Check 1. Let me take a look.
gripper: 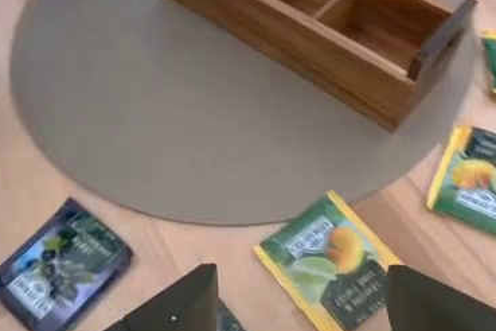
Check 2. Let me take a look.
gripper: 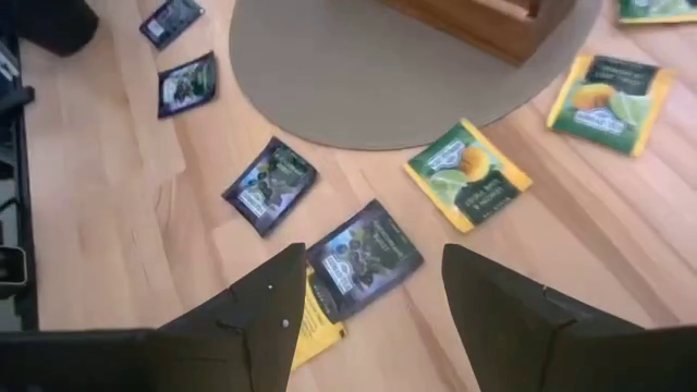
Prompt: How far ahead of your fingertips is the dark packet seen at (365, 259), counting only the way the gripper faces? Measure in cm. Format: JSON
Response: {"answer_cm": 14.6}

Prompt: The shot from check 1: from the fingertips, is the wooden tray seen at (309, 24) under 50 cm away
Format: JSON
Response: {"answer": true}

